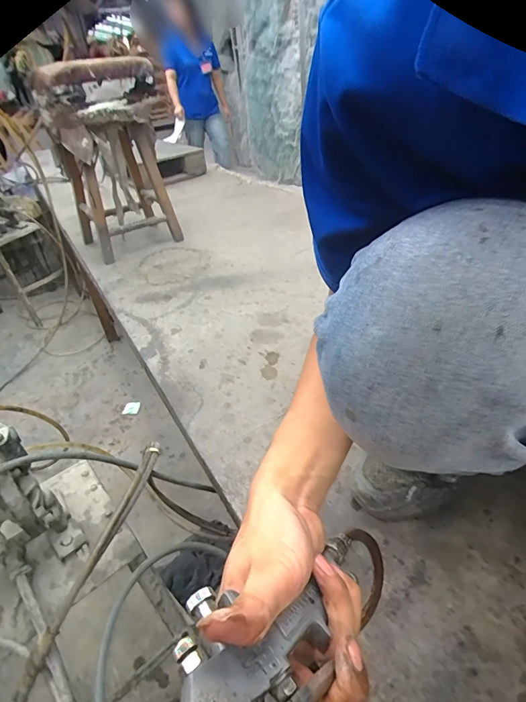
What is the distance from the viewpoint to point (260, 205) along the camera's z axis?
5.685ft

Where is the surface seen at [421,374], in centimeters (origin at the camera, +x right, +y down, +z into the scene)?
(6.9, 1.0, 16.8)

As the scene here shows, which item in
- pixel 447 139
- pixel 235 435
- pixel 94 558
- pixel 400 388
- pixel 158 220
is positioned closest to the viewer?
pixel 400 388

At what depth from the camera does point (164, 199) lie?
136.0 cm

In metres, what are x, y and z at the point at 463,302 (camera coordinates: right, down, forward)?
(0.082, -0.020, 0.157)

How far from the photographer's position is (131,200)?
4.226 ft

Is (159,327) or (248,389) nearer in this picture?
(248,389)

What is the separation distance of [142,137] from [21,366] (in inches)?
50.94

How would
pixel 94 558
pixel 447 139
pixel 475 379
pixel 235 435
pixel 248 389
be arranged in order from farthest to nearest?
pixel 248 389 → pixel 235 435 → pixel 94 558 → pixel 447 139 → pixel 475 379

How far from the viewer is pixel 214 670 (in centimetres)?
17.6

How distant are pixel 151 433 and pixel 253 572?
125.6 cm

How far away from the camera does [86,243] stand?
1485 mm

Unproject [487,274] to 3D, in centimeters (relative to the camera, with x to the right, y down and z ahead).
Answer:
(9.2, -3.1, 15.7)

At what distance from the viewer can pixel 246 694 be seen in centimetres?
17.2

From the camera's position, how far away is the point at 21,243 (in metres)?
2.143

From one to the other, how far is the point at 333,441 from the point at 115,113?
1.167 meters

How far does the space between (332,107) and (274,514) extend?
25.3 centimetres

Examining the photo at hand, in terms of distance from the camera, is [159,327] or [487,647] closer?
[487,647]

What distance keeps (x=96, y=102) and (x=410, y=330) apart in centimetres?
120.3

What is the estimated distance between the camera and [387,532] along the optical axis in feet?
1.647

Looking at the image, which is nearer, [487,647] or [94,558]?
[487,647]

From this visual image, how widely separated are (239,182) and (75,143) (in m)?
1.100

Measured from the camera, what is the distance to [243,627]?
0.578ft
